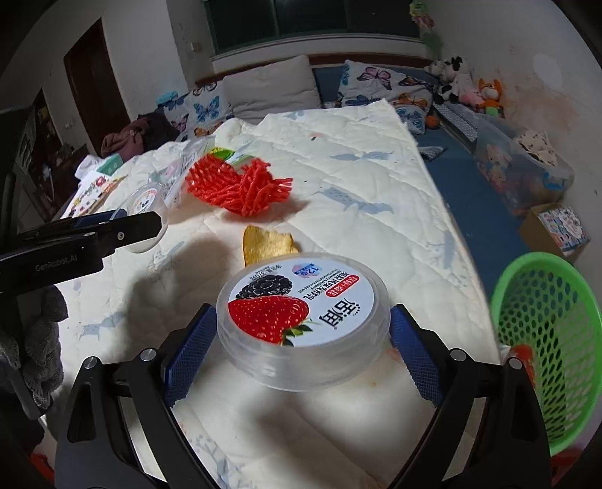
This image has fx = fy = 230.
nearer to lens (pixel (x=340, y=59) / pixel (x=459, y=176)) ... Pixel (x=459, y=176).
pixel (x=190, y=219) ↔ pixel (x=292, y=336) distance ... 23.9 cm.
sensor-to-pixel (x=190, y=219) distance ... 27.2 cm.
camera range to pixel (x=230, y=258) ... 21.8 cm.
